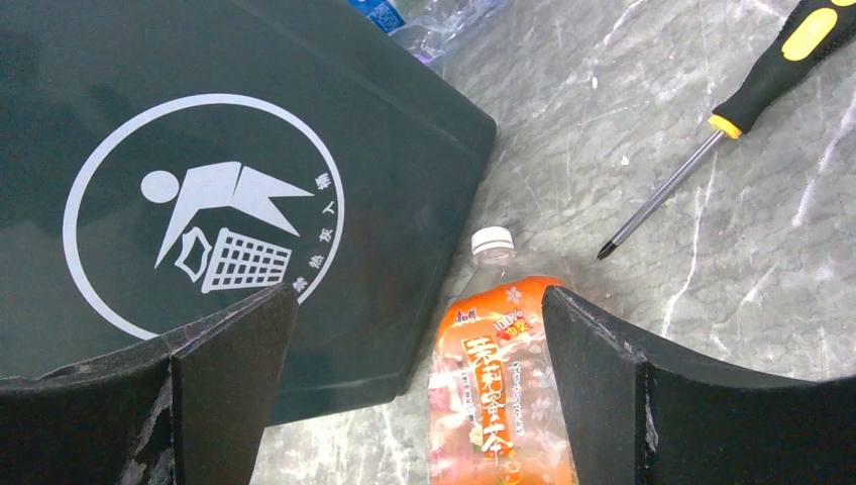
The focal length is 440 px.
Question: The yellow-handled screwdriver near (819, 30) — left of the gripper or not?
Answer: No

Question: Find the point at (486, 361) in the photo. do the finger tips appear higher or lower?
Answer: Higher

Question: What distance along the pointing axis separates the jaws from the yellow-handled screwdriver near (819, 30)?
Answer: 129 millimeters

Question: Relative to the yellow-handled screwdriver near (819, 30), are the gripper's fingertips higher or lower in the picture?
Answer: Lower

